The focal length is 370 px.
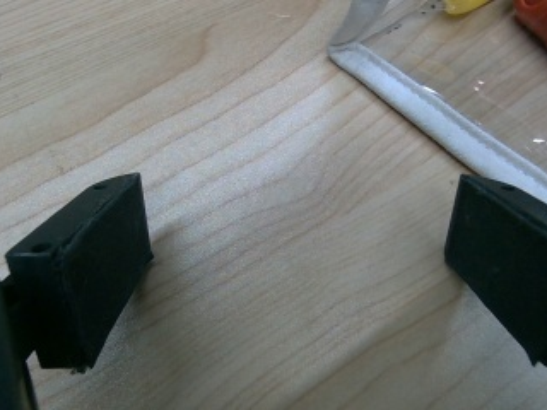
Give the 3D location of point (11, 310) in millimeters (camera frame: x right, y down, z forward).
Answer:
(-43, 17, 60)

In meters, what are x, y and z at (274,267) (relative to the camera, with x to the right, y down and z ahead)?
(0.000, 0.017, 0.101)

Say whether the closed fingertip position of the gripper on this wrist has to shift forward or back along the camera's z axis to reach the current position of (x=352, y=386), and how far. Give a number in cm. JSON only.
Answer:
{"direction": "back", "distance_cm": 2.3}

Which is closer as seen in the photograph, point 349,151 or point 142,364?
point 142,364

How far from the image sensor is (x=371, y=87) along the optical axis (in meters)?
0.124

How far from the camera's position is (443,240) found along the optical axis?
0.105 meters

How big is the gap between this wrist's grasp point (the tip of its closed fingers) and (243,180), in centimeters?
2.1

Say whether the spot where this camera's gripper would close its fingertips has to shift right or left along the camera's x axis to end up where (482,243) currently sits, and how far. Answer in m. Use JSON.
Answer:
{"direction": "right", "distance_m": 0.033}

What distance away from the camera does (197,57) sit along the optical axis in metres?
0.131

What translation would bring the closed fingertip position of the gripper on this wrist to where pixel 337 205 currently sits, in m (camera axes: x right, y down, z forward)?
(0.009, -0.002, -0.003)

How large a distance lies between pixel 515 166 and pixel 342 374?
3.06 inches

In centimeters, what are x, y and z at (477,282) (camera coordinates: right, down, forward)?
(4.4, 1.7, 7.9)

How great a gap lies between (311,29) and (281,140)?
0.165 ft

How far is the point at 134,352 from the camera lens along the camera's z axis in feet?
0.301

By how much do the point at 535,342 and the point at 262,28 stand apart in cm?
12.6

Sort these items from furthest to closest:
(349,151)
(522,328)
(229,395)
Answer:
1. (349,151)
2. (229,395)
3. (522,328)

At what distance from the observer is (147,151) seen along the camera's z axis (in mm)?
115

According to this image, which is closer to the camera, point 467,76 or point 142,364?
point 142,364

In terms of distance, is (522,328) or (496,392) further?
(496,392)

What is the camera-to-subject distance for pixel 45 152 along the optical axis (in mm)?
114

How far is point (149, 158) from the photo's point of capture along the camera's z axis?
0.114 metres

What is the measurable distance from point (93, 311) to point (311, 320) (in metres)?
0.052

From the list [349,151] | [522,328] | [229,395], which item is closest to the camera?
[522,328]

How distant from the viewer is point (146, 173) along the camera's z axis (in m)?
0.112

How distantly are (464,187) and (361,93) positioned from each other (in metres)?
0.057

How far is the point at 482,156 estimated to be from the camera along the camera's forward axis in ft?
0.362

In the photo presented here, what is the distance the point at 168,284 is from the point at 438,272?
73 millimetres
